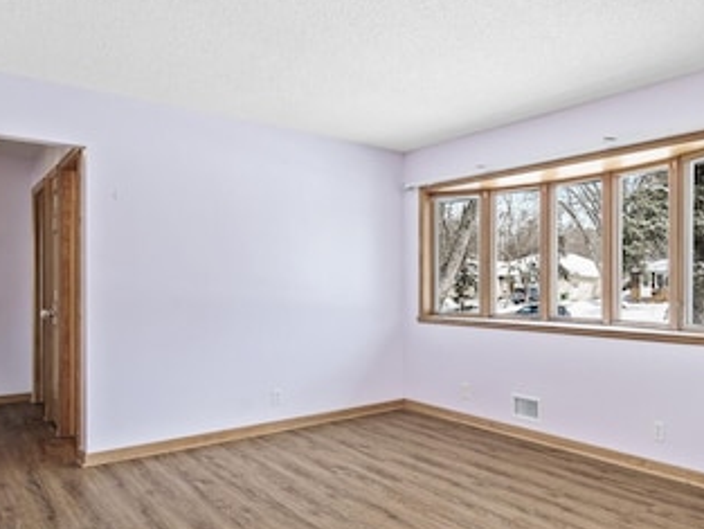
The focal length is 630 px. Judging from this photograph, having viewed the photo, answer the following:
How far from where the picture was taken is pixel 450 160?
18.1ft

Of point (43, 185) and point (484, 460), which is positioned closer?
point (484, 460)

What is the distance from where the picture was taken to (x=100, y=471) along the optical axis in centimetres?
441

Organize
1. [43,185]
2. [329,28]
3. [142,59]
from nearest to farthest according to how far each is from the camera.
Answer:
[329,28], [142,59], [43,185]

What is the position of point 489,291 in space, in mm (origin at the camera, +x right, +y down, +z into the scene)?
(1223, 241, 5391)

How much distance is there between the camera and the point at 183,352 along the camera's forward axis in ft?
16.3

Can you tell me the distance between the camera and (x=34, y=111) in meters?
4.49

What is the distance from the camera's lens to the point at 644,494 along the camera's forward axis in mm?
3308

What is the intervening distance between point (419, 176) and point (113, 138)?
2502mm

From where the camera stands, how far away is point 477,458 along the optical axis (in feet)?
13.9

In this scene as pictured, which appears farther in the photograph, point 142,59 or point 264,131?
point 264,131

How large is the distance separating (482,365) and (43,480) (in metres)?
3.08

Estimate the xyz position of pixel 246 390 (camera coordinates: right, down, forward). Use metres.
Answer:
(-0.78, 1.00, 5.19)

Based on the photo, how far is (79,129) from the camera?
183 inches

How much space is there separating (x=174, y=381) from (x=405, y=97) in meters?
2.64

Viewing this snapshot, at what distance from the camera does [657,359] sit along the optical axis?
12.1 ft

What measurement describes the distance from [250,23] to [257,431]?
3.15m

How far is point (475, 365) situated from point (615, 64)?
2.70 m

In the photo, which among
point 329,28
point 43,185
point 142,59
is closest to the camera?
point 329,28

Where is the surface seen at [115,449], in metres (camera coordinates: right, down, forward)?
(-1.54, 1.26, 4.65)

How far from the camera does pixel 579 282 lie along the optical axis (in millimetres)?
4634

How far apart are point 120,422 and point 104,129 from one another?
199 cm

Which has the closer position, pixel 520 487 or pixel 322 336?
pixel 520 487
